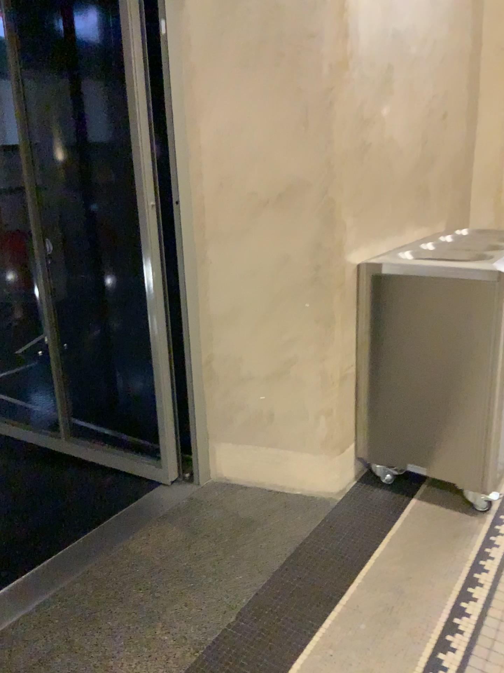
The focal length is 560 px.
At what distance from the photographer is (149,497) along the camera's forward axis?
2459mm

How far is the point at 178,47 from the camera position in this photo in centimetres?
211

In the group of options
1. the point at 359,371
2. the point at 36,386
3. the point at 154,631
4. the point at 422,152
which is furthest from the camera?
the point at 36,386

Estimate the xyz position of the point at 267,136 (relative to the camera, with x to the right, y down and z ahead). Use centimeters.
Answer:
(6, -72, 209)

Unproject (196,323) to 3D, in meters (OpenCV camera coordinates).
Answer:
(-0.23, -0.02, 2.39)

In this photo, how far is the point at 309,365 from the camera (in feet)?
7.55

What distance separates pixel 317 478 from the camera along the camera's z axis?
2.44 meters

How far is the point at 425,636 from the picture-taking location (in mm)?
1671

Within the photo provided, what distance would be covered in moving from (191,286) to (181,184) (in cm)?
42

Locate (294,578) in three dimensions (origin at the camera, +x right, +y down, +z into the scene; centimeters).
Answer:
(15, 86, 194)

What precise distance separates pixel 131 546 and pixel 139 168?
147cm

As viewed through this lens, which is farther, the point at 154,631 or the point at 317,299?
the point at 317,299

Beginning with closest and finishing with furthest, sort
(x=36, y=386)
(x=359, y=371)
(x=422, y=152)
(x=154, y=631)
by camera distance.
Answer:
(x=154, y=631) < (x=359, y=371) < (x=422, y=152) < (x=36, y=386)

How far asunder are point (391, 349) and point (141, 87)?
141 centimetres

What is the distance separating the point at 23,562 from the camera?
208 centimetres

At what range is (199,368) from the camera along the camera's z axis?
2457mm

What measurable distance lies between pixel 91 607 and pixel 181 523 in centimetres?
51

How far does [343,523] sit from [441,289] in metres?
0.99

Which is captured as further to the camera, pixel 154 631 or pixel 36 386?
pixel 36 386

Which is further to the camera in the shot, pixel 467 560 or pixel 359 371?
pixel 359 371

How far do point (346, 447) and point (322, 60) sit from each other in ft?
4.97

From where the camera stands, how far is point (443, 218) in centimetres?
312

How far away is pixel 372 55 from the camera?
2090 millimetres
